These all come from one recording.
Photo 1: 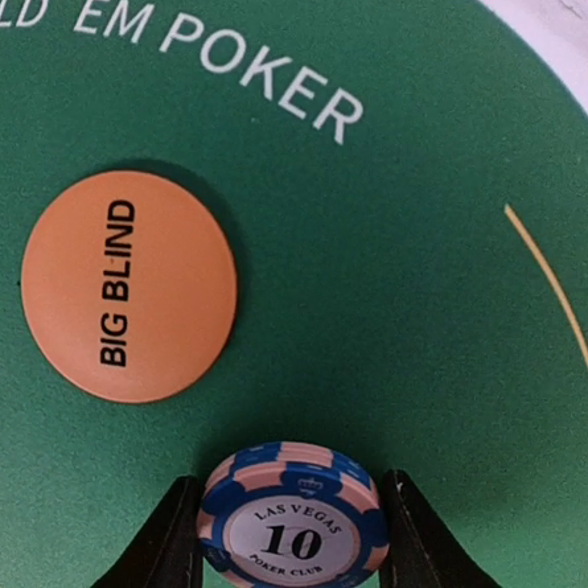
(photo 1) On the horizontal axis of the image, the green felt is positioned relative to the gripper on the right.
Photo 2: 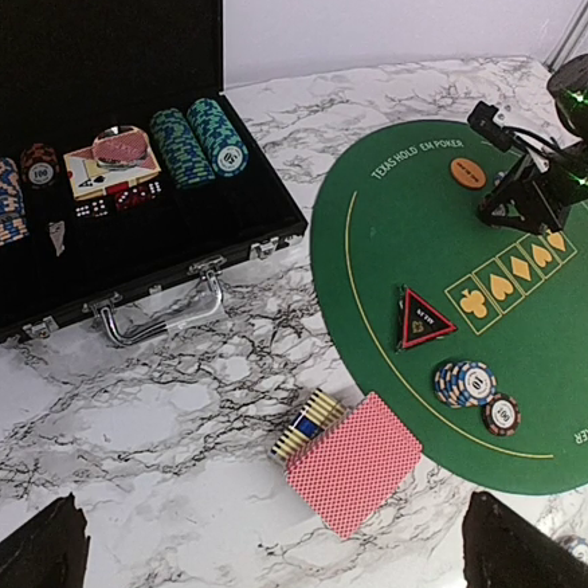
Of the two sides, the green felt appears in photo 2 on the right.
